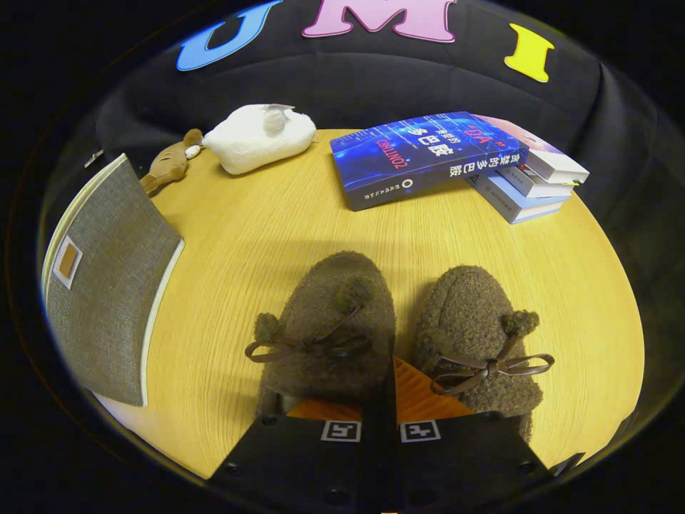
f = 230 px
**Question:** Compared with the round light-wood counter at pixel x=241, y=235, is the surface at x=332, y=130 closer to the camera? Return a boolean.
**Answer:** false

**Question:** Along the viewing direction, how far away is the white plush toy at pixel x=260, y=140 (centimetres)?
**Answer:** The depth is 31.1 centimetres.

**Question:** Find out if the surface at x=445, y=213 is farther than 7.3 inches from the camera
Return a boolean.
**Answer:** true

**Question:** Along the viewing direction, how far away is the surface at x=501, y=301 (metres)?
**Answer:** I'd say 0.133 metres.

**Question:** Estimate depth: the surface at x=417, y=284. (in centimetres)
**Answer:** Depth: 21.5 centimetres.

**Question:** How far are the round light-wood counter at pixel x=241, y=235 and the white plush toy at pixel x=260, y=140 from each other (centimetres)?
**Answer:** Looks like 18.0 centimetres.

